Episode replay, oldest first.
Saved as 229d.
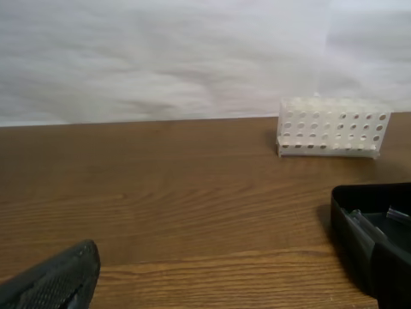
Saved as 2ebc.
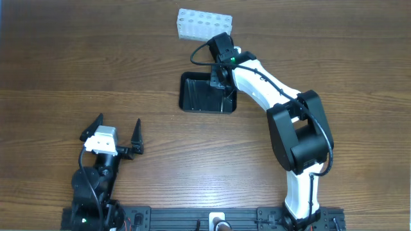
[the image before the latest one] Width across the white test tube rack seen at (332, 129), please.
roughly 9.9 cm

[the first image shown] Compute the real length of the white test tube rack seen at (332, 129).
roughly 19.1 cm

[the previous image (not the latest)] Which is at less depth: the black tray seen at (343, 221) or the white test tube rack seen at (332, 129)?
the black tray

